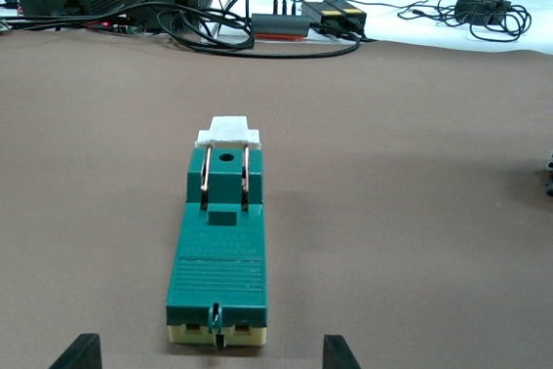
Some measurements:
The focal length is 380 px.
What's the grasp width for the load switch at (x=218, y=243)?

Best guess: 1.7 inches.

